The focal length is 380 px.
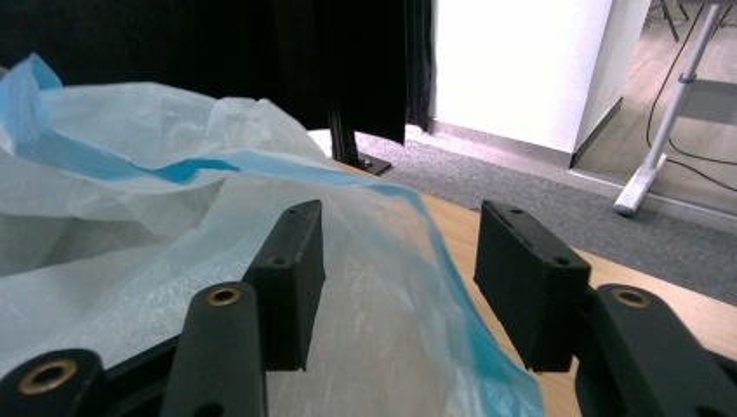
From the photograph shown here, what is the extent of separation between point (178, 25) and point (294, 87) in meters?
0.47

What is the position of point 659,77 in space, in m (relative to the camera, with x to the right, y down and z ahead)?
(1.823, -0.817, 2.341)

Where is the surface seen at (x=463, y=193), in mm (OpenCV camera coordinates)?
(397, -60, 1573)

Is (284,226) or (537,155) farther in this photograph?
(537,155)

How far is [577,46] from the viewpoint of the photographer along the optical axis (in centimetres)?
140.8

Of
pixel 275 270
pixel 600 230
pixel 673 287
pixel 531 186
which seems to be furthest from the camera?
pixel 531 186

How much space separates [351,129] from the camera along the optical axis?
5.442 feet

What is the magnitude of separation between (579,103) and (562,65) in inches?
6.65

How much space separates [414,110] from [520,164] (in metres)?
0.61

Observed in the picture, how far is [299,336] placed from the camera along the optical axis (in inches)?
2.91

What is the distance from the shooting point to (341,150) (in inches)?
65.77

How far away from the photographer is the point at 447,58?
174.6 centimetres

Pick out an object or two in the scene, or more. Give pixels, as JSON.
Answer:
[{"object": "bag", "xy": [176, 244]}]

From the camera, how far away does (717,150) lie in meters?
1.65

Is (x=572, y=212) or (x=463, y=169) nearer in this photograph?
(x=572, y=212)

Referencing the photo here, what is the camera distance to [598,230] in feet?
4.34

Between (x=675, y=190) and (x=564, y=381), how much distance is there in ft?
5.17

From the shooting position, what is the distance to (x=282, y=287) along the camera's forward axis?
0.07 meters
